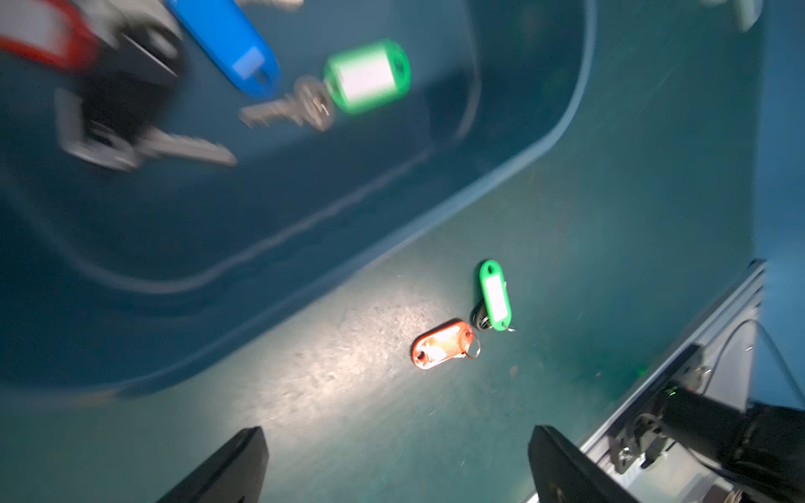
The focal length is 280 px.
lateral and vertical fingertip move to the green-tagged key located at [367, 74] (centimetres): 1.6 to the left, then 10.4 up
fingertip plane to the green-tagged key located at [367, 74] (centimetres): 10.3
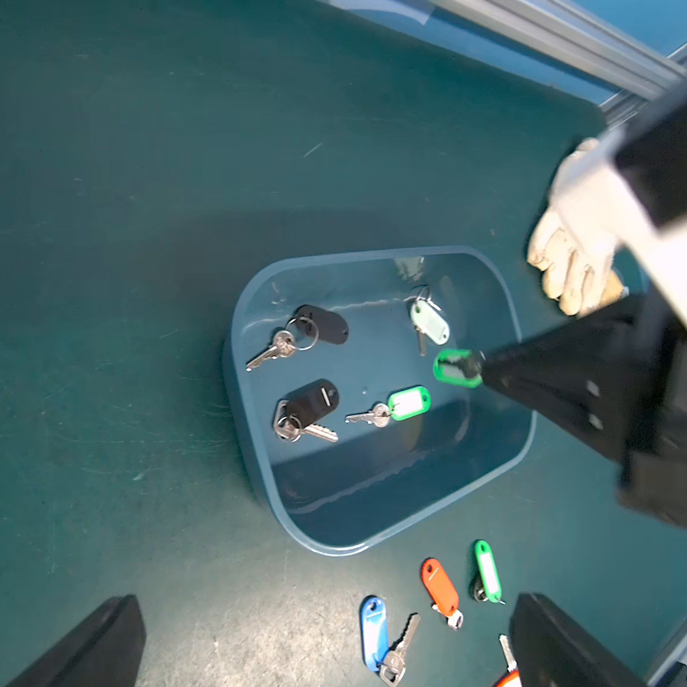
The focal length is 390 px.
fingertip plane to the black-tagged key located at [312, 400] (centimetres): 18.5
